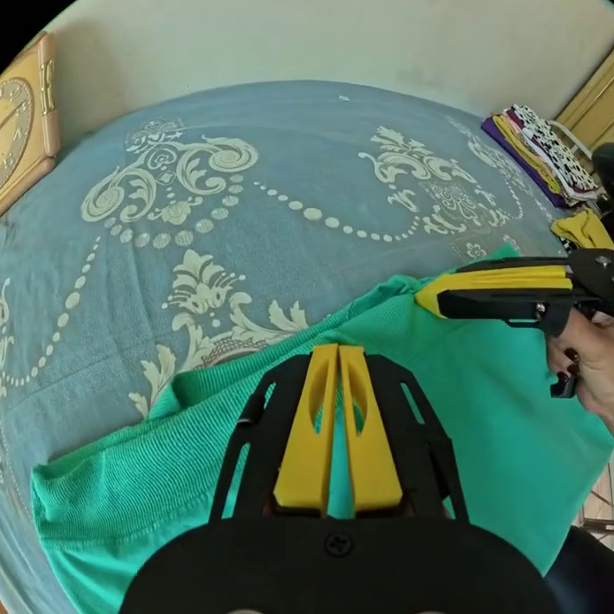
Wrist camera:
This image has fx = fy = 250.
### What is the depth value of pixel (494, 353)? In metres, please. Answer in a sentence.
That's 0.210 m.

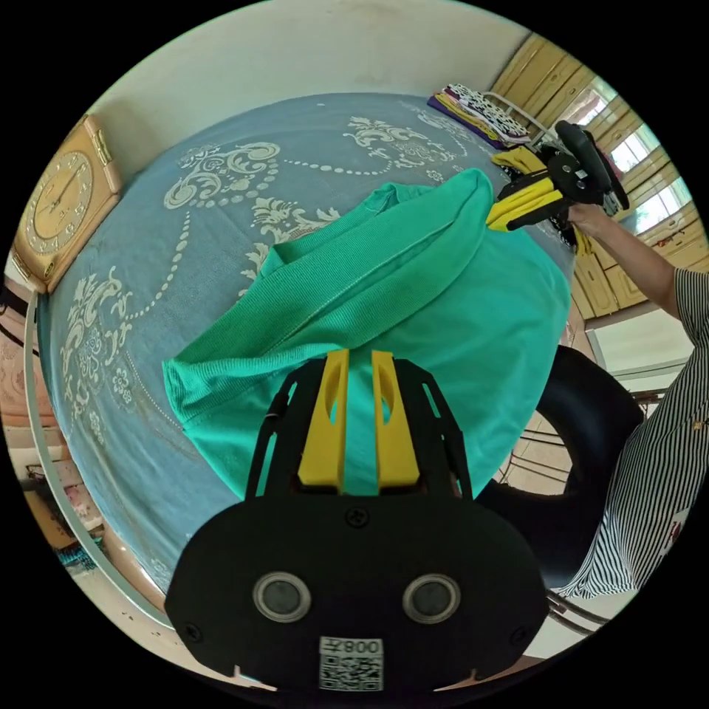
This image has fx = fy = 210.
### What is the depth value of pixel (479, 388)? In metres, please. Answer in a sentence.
That's 0.237 m.

